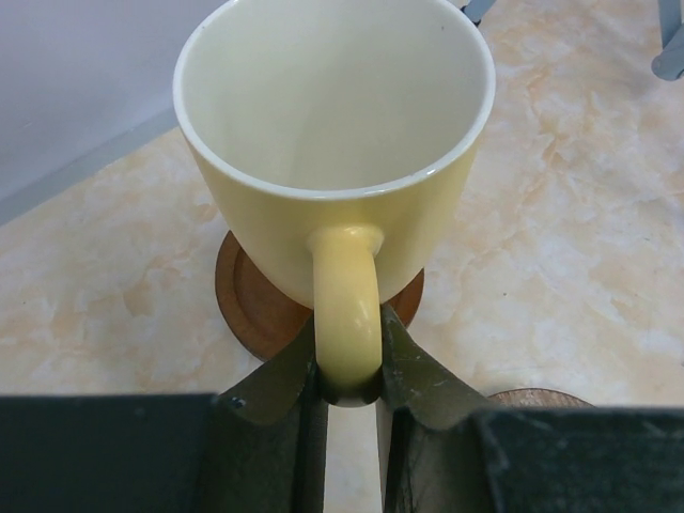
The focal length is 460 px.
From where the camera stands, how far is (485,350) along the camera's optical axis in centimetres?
23.5

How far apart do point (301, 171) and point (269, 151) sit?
1.9cm

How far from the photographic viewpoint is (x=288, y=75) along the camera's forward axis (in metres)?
0.151

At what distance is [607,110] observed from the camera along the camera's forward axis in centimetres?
31.2

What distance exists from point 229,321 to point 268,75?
0.127m

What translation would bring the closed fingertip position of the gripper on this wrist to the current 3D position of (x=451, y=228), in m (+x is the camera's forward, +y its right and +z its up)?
(0.118, 0.060, 0.036)

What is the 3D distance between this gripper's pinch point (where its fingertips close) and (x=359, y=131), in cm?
6.8

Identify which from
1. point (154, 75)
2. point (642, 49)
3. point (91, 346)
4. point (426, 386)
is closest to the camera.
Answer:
point (426, 386)

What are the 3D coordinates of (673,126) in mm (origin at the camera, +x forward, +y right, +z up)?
(306, 227, 89)

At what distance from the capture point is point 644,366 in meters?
0.231

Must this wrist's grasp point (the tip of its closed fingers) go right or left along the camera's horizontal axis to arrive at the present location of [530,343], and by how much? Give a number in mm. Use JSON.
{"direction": "right", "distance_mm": 94}

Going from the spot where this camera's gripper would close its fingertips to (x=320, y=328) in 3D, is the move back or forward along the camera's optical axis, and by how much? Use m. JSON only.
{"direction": "back", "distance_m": 0.051}

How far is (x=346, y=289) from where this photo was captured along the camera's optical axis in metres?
0.098

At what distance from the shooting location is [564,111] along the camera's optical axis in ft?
1.019

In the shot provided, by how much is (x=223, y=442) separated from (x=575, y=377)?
0.230 metres

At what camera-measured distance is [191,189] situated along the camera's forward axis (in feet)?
0.914

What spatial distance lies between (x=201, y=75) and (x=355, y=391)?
0.091m

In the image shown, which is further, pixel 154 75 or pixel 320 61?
pixel 154 75

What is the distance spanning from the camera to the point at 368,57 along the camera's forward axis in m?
0.149

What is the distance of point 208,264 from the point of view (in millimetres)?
256

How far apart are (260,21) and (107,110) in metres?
0.194

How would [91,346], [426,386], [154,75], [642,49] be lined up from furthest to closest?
[642,49] → [154,75] → [91,346] → [426,386]

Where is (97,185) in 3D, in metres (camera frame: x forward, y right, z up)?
(0.280, -0.147, 0.043)

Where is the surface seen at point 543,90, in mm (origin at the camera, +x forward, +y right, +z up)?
(319, 142, 117)

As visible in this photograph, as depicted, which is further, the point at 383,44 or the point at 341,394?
the point at 383,44

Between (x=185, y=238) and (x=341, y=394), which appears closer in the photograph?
(x=341, y=394)

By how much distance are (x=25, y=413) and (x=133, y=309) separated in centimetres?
22.9
